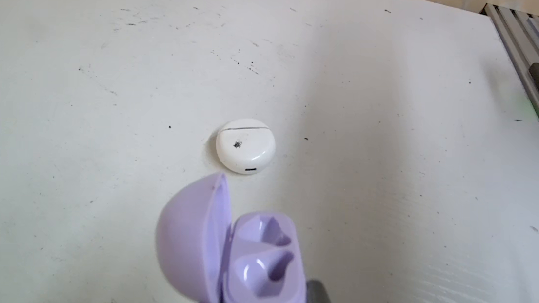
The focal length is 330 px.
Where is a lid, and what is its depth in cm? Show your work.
Location: (193, 225)
Endpoints: (155, 232), (225, 241)
Size in pixels = sqrt((225 - 155)^2 + (241 - 232)^2) = 71 px
Actual size: about 1.9 cm
Distance from the camera = focal length * actual size / size in pixels = 330 * 1.9 / 71 = 8.8 cm
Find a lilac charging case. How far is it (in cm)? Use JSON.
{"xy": [239, 269], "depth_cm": 8.0}
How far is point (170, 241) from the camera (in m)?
0.084
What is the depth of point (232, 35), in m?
0.416
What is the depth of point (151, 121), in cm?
29.2
